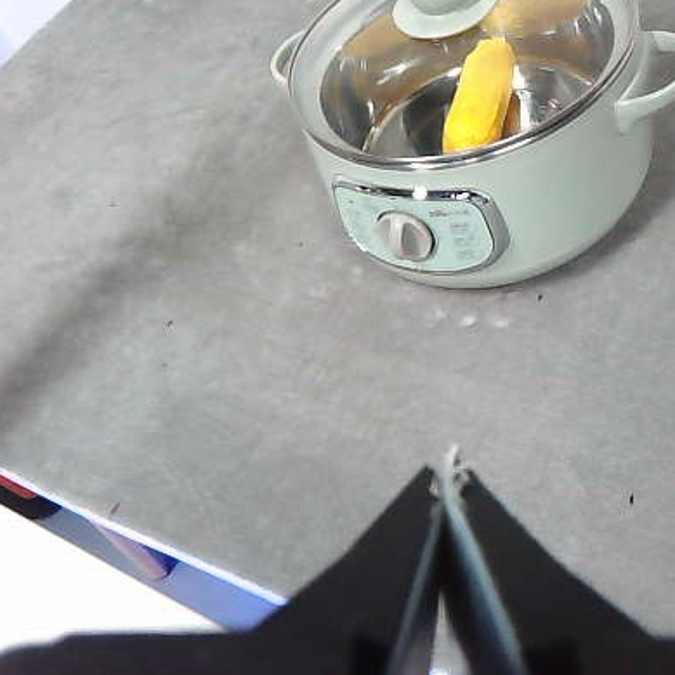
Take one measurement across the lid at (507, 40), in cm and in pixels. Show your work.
Physical span ~ 23.8 cm
Edge pixels: (290, 86), (637, 13)
Span in the image = sqrt((637 - 290)**2 + (86 - 13)**2) = 355 px
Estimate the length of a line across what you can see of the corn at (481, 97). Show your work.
Physical span ~ 3.7 cm
Edge pixels: (455, 91), (509, 104)
Span in the image = sqrt((509 - 455)**2 + (104 - 91)**2) = 56 px
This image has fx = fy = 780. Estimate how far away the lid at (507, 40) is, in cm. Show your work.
Distance from the camera = focal length * physical span / span in the image = 780 * 23.8 / 355 = 52.3 cm
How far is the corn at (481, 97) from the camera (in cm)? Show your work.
Distance from the camera = focal length * physical span / span in the image = 780 * 3.7 / 56 = 51.5 cm
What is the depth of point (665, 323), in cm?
52.0
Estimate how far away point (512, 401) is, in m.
0.513
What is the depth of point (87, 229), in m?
0.717
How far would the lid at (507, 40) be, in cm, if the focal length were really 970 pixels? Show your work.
Distance from the camera = focal length * physical span / span in the image = 970 * 23.8 / 355 = 65.0 cm
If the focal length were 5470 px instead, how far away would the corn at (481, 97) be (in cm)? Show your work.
Distance from the camera = focal length * physical span / span in the image = 5470 * 3.7 / 56 = 361.4 cm
